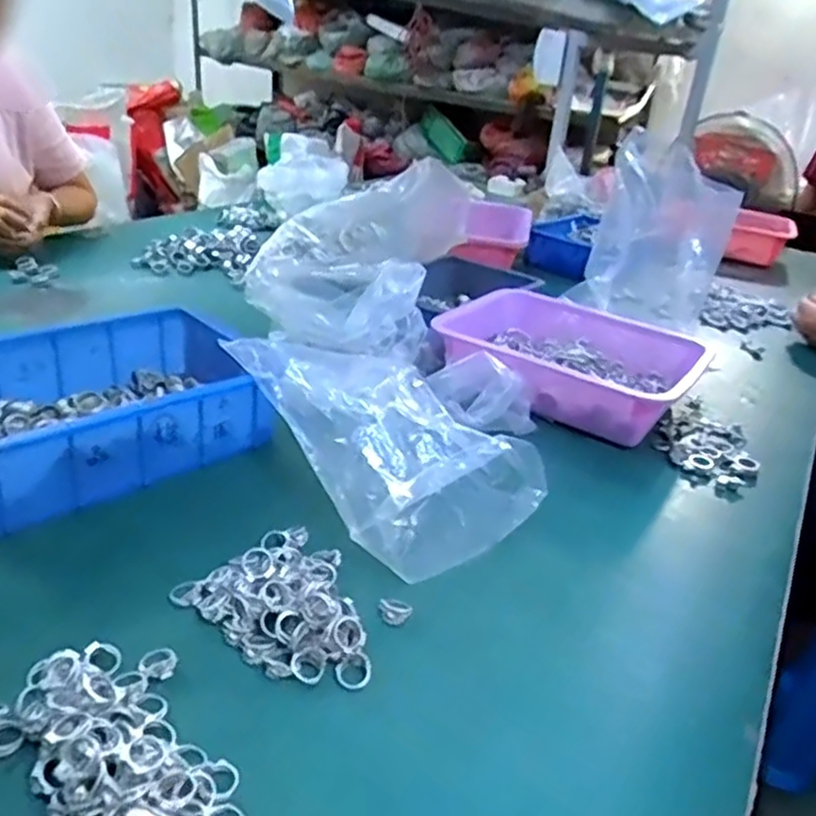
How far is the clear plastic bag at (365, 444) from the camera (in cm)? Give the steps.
Endpoints: (277, 337), (436, 576)
True size ≈ 26.6 cm
Apparent size = sqrt((436 - 277)^2 + (576 - 337)^2) = 287 px
Focal length ≈ 700 px
Distance = focal length * true size / apparent size = 700 * 26.6 / 287 = 64.9 cm
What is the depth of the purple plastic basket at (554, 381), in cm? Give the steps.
Endpoints: (435, 319), (679, 399)
True size ≈ 31.4 cm
Apparent size = sqrt((679 - 435)^2 + (399 - 319)^2) = 257 px
Distance = focal length * true size / apparent size = 700 * 31.4 / 257 = 85.5 cm
